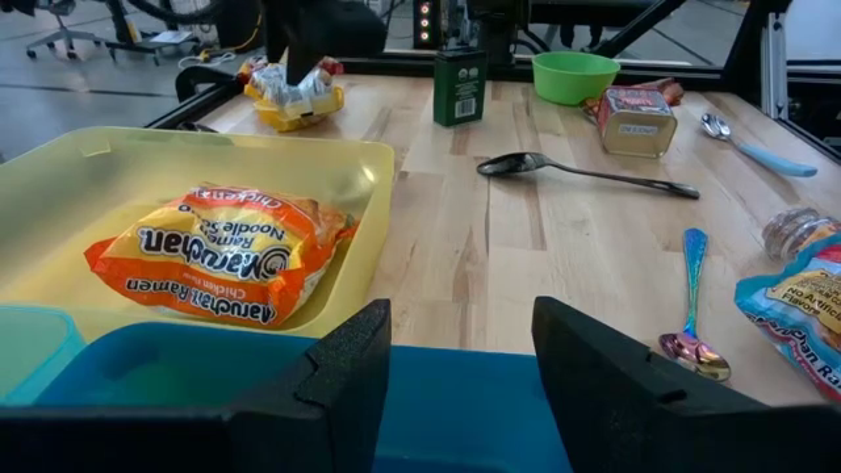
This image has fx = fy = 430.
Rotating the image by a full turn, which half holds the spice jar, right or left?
right
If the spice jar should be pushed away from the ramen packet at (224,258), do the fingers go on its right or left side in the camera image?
left
